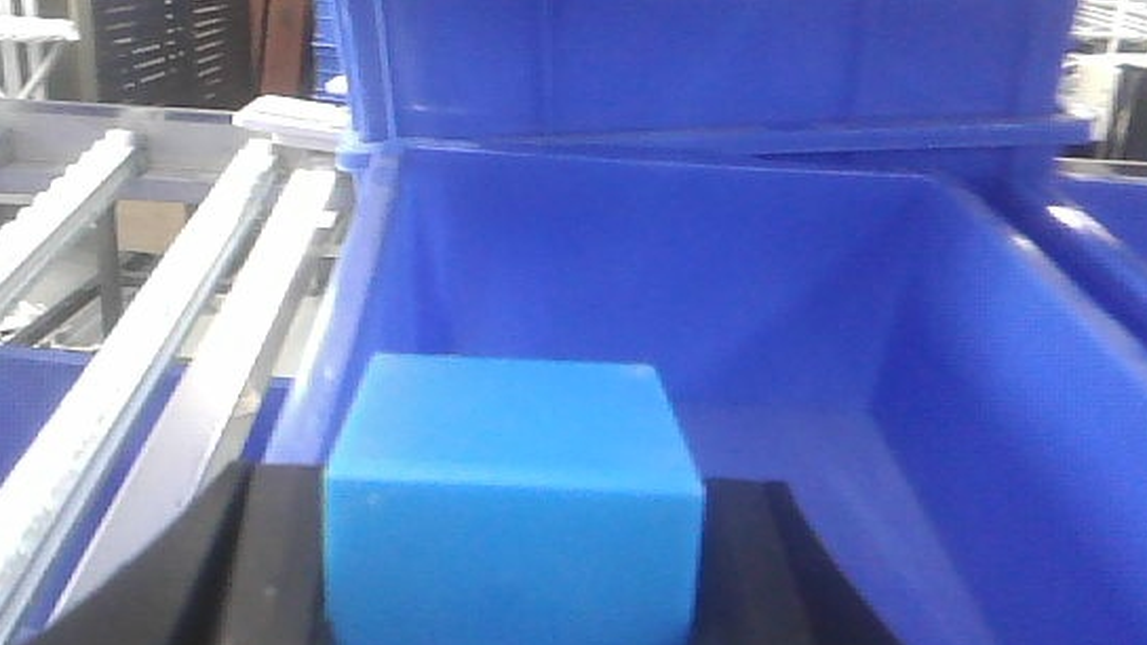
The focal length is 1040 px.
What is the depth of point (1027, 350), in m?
0.501
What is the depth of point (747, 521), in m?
0.105
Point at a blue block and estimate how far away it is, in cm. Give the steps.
Position in the image: (515, 580)
Opposite edges: (327, 576), (692, 588)
Span in pixels = sqrt((692 - 327)^2 + (588 - 576)^2) = 365 px
True span ≈ 3.4 cm
Depth = focal length * true span / span in pixels = 1040 * 3.4 / 365 = 9.7 cm
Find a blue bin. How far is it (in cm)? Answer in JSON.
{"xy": [922, 346], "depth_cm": 60.8}
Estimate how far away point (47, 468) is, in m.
0.620
